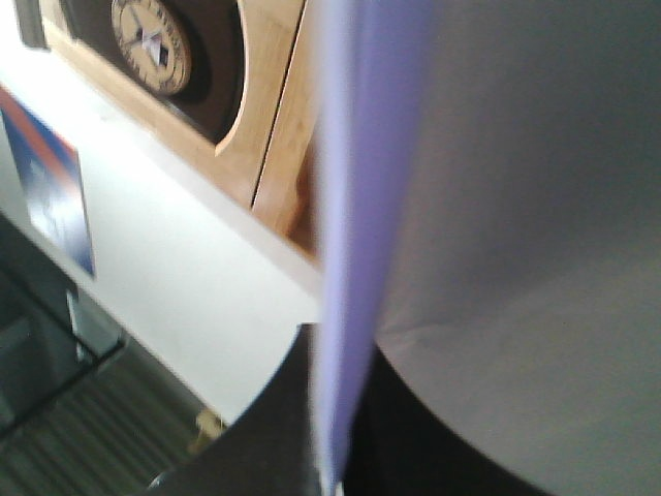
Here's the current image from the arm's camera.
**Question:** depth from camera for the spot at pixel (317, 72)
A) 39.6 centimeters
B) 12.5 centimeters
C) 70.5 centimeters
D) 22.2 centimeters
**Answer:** C

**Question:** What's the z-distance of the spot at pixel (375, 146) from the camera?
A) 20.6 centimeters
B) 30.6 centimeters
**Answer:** A

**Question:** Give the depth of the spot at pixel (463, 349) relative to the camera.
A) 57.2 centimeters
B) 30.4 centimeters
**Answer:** A

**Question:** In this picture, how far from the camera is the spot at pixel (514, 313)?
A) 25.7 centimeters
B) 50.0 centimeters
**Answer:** B

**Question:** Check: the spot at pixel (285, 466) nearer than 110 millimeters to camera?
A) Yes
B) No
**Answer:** A

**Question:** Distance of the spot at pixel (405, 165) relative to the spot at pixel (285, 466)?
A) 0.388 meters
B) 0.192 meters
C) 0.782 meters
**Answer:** A

